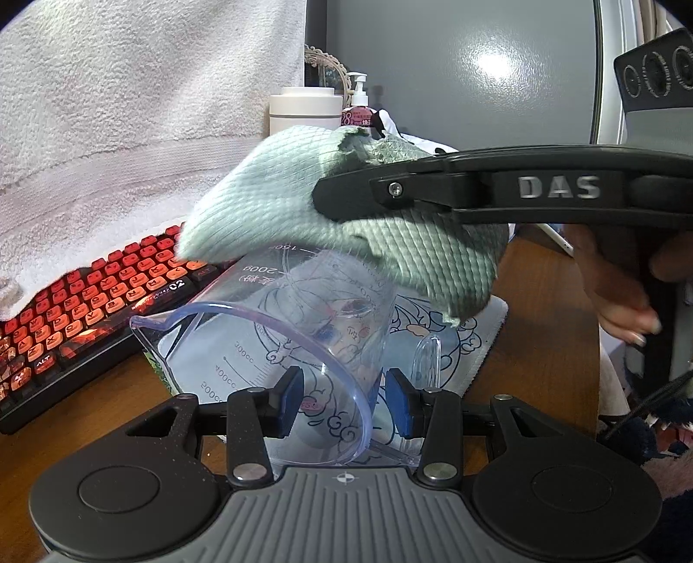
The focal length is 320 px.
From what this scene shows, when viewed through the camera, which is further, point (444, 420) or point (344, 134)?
point (344, 134)

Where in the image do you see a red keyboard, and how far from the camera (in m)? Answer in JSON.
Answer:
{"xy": [87, 320], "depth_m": 0.164}

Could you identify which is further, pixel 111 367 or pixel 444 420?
pixel 111 367

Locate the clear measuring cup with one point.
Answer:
(277, 346)

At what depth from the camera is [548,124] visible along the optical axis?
0.34 metres

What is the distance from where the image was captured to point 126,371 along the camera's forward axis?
0.542 ft

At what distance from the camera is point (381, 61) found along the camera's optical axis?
42.6 centimetres

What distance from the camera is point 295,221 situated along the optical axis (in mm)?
125

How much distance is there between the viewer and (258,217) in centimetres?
12.3

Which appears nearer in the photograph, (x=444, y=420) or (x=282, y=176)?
(x=444, y=420)

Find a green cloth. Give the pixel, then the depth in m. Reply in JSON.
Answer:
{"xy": [307, 225], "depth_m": 0.126}

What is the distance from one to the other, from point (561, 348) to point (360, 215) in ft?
0.60

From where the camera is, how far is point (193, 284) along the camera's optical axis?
209 mm

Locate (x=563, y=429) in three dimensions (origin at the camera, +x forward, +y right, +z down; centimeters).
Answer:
(6.5, 5.6, 3.4)

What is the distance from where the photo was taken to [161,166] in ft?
0.91

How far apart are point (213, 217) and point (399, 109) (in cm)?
45.5

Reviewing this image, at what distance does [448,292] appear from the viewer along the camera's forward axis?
0.395 feet

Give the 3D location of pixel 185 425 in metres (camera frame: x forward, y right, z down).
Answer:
(0.070, -0.041, 0.032)

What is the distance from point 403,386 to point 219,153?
13.41 inches
